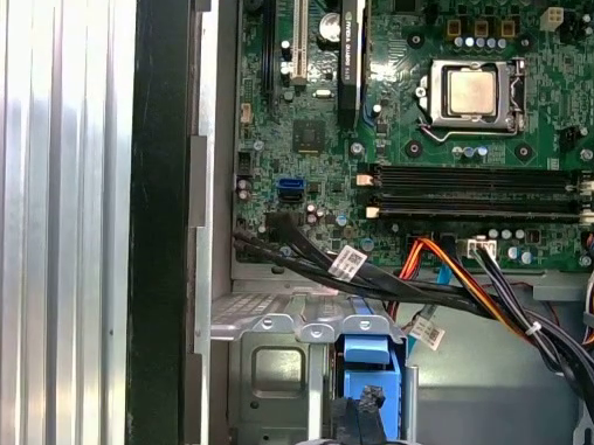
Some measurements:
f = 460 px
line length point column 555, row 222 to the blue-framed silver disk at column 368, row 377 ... 20.7cm
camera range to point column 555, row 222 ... 30.1cm
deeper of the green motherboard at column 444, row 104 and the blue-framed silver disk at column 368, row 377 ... the green motherboard
